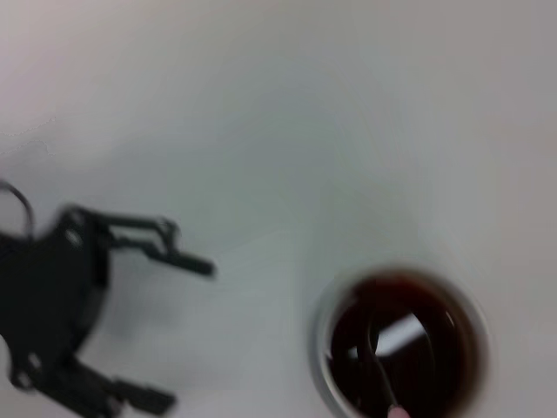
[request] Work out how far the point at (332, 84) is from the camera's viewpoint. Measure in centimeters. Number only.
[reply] 37.2
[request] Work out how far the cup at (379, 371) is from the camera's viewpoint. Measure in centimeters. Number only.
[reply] 31.6
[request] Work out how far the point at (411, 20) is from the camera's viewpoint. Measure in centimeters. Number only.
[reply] 38.1
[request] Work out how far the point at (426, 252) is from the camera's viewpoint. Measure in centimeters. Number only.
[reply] 33.5
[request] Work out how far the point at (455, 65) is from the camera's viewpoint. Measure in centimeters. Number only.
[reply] 36.9
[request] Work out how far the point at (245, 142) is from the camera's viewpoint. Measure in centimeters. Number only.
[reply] 36.6
